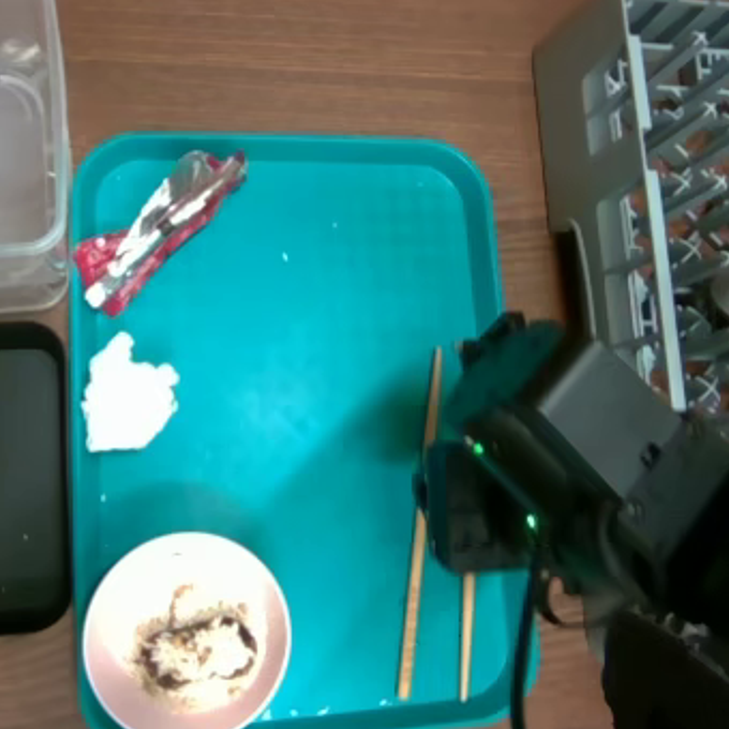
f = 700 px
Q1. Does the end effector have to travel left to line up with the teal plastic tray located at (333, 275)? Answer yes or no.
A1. no

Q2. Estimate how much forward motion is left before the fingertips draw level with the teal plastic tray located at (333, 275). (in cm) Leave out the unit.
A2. 42

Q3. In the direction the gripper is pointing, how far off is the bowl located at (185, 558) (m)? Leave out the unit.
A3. 0.27

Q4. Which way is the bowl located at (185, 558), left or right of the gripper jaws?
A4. left

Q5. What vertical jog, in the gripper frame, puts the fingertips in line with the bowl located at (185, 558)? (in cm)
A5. 22 down

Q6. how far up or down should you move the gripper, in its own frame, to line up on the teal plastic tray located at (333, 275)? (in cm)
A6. 8 down

